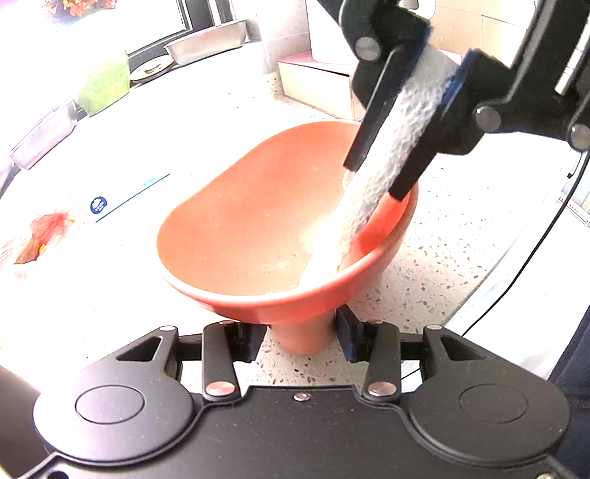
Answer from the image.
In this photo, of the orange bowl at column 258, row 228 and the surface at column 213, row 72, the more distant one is the surface at column 213, row 72.
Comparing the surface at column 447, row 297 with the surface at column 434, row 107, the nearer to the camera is the surface at column 434, row 107.
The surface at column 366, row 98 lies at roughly 7.8 cm from the camera.
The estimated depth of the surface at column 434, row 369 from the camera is 6.7 cm.
